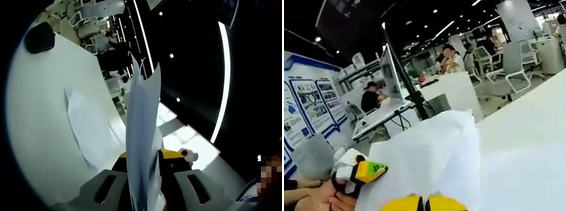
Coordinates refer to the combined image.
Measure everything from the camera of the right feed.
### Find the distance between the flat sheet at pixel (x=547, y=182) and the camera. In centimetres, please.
Roughly 20.0cm

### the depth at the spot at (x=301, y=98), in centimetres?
Roughly 212.0cm

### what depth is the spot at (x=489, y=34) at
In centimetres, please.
Roughly 473.0cm

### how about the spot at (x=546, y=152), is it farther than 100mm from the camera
Yes

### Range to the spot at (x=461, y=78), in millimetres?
Roughly 1985mm

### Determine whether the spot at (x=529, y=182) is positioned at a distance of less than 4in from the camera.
No

